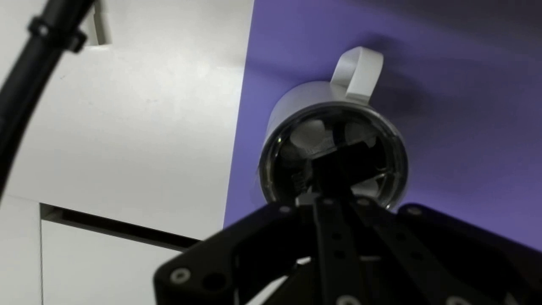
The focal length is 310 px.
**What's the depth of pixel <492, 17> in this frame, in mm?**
233 mm

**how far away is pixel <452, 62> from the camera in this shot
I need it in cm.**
24.5 cm

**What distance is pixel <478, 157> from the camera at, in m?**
0.272 m

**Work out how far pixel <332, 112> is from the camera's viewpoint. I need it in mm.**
169 mm

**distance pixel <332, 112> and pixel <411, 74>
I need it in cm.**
12.0 cm

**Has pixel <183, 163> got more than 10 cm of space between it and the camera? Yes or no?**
Yes

